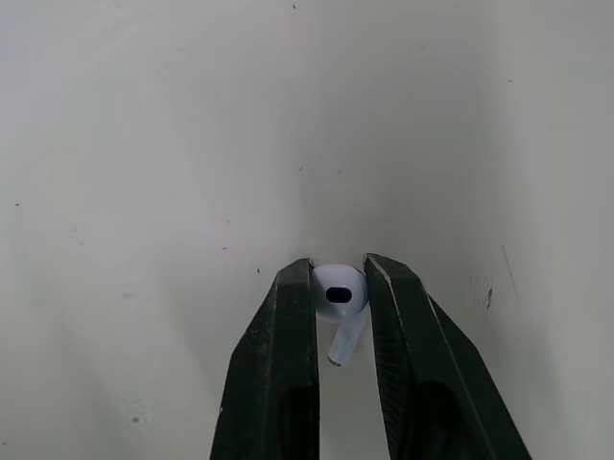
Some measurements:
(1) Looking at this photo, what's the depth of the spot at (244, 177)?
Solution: about 10.3 cm
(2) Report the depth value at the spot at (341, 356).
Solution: about 10.2 cm
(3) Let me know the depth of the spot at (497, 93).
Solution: about 10.3 cm
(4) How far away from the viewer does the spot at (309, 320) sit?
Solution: about 7.0 cm
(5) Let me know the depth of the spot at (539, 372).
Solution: about 11.4 cm
